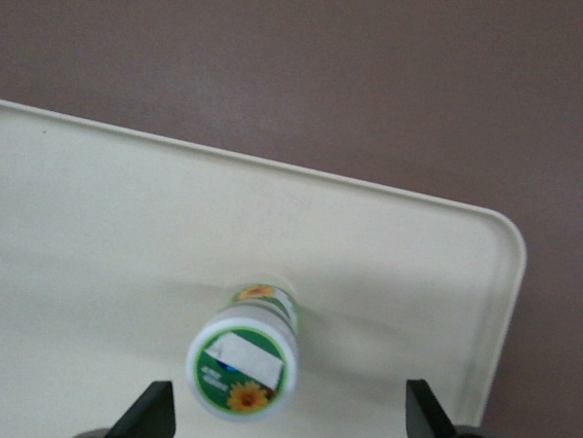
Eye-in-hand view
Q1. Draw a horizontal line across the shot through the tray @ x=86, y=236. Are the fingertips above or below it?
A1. Below

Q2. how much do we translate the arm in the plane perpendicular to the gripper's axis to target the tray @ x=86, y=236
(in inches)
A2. 5.8 inches to the left, 1.8 inches up

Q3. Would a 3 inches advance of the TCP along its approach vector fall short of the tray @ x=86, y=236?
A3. Yes

